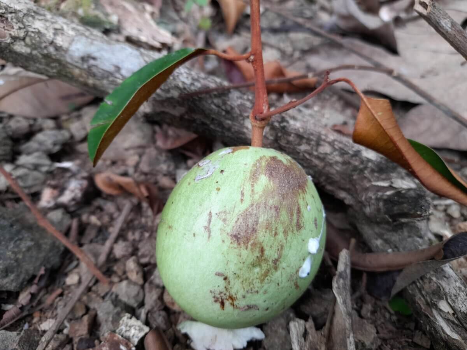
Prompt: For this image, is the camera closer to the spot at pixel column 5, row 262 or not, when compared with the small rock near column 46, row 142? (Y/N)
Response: Y

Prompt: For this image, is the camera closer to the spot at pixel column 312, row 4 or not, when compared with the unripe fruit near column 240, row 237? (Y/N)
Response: N

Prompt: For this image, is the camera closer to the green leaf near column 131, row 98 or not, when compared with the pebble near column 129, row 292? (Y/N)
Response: Y

